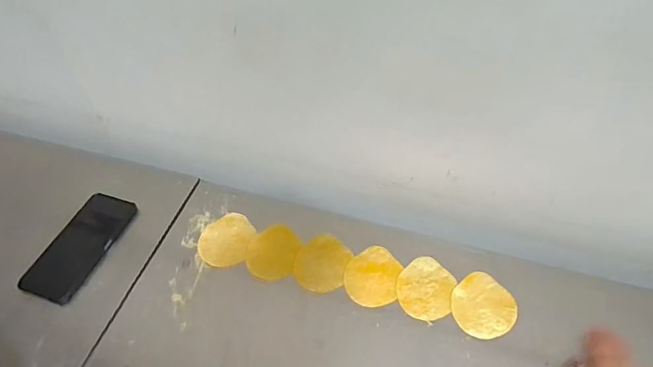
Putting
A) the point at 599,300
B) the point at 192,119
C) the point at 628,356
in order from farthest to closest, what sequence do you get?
the point at 192,119 → the point at 599,300 → the point at 628,356

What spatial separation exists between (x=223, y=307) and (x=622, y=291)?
1.729 feet

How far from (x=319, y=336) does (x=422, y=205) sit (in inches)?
8.92

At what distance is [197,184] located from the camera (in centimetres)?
67.7

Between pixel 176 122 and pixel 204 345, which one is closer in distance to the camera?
pixel 204 345

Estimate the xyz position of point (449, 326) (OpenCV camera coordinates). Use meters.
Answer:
(0.154, 0.179, 0.531)

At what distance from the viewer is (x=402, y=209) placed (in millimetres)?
611

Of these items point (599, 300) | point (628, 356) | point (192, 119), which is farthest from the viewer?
point (192, 119)

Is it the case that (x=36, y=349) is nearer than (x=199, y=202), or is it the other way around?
(x=36, y=349)

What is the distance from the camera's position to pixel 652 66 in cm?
61.8

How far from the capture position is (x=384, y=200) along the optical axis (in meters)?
0.621

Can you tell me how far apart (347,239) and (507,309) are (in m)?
0.236

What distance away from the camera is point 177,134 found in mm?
679

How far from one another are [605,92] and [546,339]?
33.7 cm

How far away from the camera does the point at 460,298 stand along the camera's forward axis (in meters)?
0.552

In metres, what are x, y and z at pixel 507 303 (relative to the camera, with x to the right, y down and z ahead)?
(0.234, 0.155, 0.548)

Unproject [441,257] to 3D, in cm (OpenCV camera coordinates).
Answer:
(16.0, 10.3, 59.1)

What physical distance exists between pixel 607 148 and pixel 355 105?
13.94 inches

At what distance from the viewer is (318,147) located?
0.634 meters

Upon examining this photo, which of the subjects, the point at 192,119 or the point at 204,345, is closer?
the point at 204,345

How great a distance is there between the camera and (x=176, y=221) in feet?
2.067

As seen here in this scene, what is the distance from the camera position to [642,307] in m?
0.549

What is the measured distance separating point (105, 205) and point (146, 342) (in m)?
0.232
